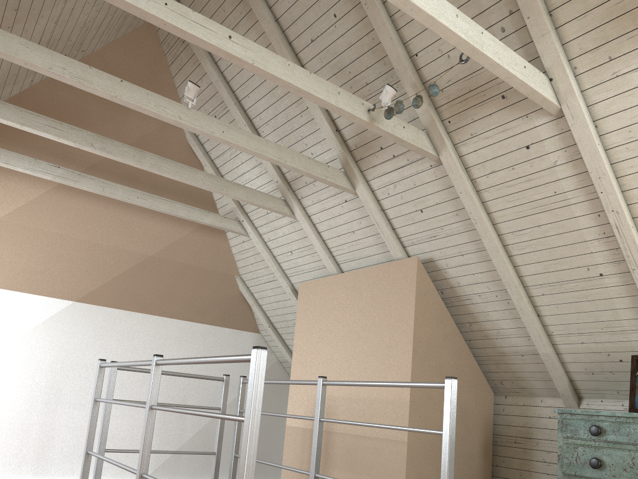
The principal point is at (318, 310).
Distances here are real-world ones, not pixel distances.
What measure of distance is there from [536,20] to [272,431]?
383 centimetres

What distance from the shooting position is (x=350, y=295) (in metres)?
3.42

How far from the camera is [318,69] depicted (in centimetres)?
276

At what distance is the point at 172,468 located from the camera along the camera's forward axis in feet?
14.3

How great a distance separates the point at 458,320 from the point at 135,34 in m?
2.59

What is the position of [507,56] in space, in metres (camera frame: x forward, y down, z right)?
(1.90, -0.88, 0.65)

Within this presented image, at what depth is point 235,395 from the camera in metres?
4.73

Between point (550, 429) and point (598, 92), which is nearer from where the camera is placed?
point (598, 92)

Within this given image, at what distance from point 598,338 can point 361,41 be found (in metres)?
1.80

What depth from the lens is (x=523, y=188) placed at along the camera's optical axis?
2.43m

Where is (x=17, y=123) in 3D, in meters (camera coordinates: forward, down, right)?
(2.60, -0.89, -1.43)

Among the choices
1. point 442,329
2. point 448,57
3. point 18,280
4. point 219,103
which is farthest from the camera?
point 18,280

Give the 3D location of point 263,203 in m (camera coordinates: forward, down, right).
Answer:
(3.39, -0.66, -0.34)

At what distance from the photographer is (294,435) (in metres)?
3.64

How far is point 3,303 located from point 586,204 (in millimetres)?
3607

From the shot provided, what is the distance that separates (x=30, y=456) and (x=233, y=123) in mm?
2632

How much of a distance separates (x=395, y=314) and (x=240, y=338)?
6.83 ft

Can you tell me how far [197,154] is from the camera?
12.5ft

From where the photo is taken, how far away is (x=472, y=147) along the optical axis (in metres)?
2.47

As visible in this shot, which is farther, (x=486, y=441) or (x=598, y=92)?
(x=486, y=441)

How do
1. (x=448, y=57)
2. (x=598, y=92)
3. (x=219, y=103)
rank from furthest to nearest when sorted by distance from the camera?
(x=219, y=103) → (x=448, y=57) → (x=598, y=92)

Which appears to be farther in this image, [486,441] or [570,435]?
[486,441]

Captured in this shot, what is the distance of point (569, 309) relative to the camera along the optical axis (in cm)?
266
